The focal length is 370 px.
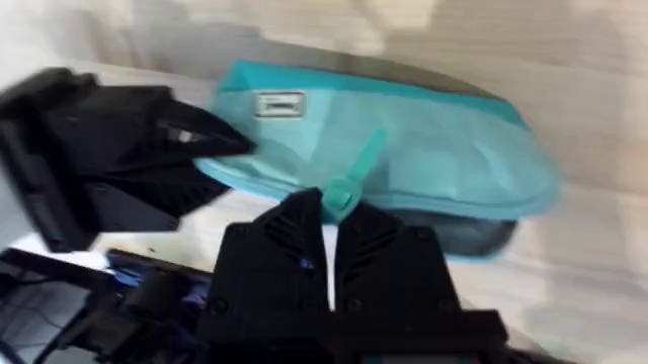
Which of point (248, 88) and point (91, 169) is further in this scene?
point (248, 88)

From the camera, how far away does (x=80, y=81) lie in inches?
9.38

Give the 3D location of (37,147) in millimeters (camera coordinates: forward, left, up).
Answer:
(204, 160, 16)

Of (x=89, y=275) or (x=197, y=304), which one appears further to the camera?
(x=89, y=275)

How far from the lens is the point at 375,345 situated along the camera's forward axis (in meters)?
0.097

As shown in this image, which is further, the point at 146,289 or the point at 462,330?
the point at 146,289

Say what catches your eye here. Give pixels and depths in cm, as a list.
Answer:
- bag (444,152): 21.9 cm

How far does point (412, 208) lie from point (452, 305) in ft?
0.336

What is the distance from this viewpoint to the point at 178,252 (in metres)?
0.498

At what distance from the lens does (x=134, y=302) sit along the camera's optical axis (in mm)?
472

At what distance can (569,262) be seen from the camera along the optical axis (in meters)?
0.334

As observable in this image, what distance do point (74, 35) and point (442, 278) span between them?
0.373m

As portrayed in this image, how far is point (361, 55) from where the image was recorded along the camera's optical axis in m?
0.270

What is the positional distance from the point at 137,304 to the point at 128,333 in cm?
4.7

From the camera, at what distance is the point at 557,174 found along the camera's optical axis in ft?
0.727

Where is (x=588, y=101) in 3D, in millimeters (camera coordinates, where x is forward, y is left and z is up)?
(247, -174, 50)

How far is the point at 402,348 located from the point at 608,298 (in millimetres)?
356

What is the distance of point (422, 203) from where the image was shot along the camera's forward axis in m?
0.212
